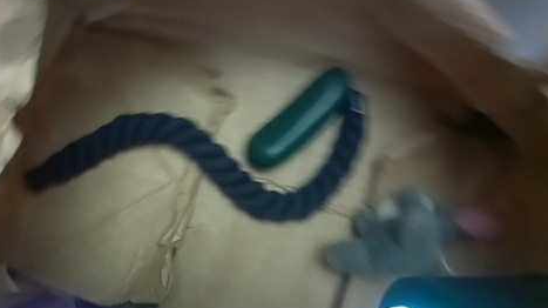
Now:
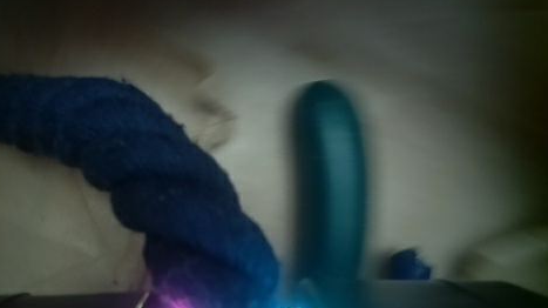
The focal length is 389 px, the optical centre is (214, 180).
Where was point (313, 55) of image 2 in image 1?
[274, 57]
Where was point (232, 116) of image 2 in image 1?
[234, 97]
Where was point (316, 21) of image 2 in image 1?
[272, 38]
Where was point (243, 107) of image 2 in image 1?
[239, 91]
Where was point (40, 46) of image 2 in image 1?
[122, 71]
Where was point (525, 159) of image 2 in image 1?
[406, 98]
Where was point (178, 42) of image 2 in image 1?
[199, 60]
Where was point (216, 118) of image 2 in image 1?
[225, 99]
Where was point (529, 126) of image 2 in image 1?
[405, 79]
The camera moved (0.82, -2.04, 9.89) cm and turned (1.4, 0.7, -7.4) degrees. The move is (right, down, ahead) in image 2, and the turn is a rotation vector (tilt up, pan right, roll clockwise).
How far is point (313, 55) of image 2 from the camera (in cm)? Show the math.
Match in image 1: (274, 57)
Lens distortion: small
Without the rotation = (274, 57) rotated by (-1.4, -0.7, 7.4) degrees = (283, 76)
Parallax in x = 283 - 313 = -30 px
Pixels from centre = 283 - 214 = 69 px
Depth = (focal length * move right - pixels from centre * move ahead) / parallax = (389 * 0.82 - 69 * 9.89) / (-30) = (318.98 - 682.41) / (-30) = -363.43 / (-30) = 12.1 cm
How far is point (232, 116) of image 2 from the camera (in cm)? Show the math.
Match in image 1: (234, 97)
Lens distortion: small
Without the rotation = (234, 97) rotated by (-1.4, -0.7, 7.4) degrees = (239, 110)
Parallax in x = 239 - 232 = 7 px, too small to triangulate
Depth by eye ~ 12.3 cm
